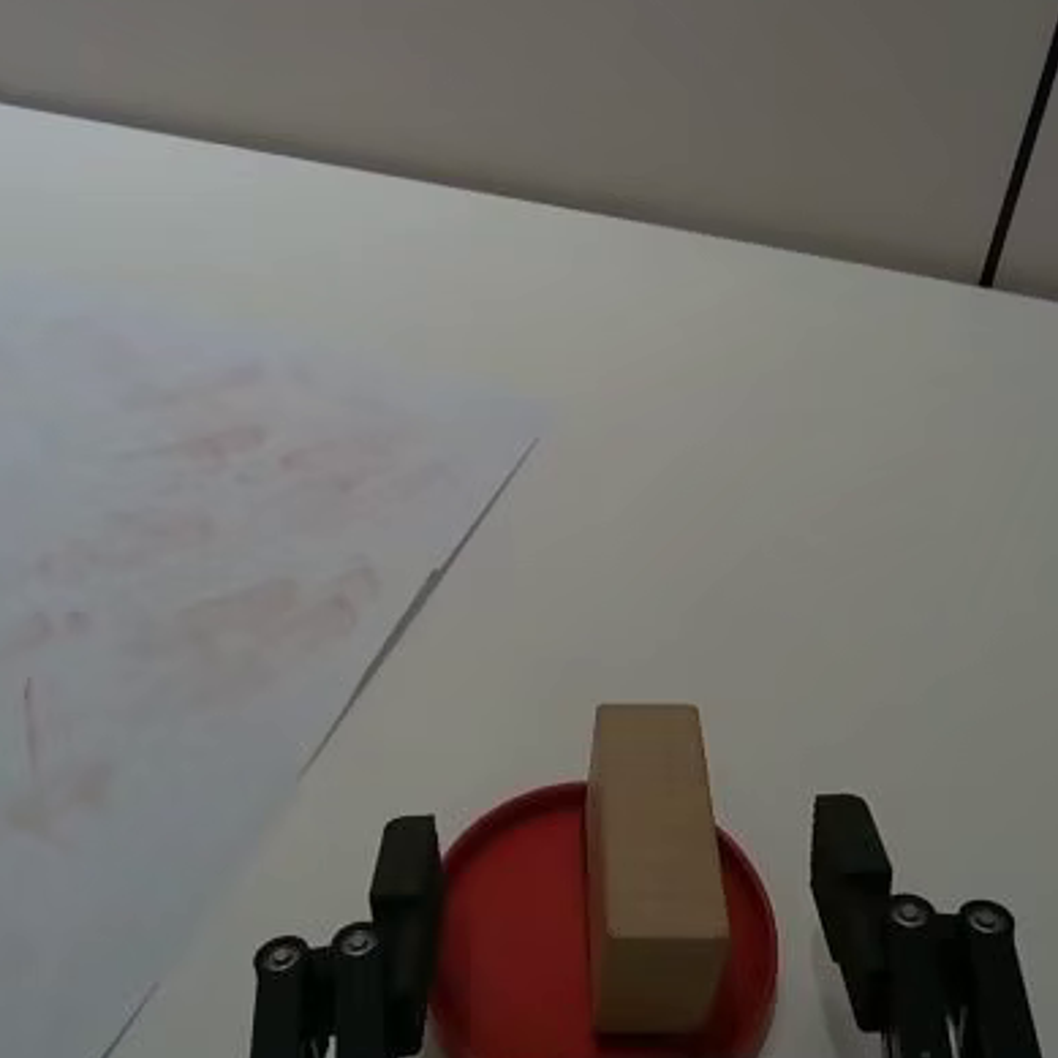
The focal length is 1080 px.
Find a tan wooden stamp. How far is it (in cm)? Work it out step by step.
Pixel: (651, 855)
Endpoints: (652, 706), (662, 1035)
Apparent size = sqrt((662 - 652)**2 + (1035 - 706)**2) = 329 px
Actual size ~ 5.5 cm
Distance = focal length * actual size / apparent size = 1080 * 5.5 / 329 = 18.1 cm
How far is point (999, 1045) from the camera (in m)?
0.133
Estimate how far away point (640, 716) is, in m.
0.185
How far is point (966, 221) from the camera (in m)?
0.382
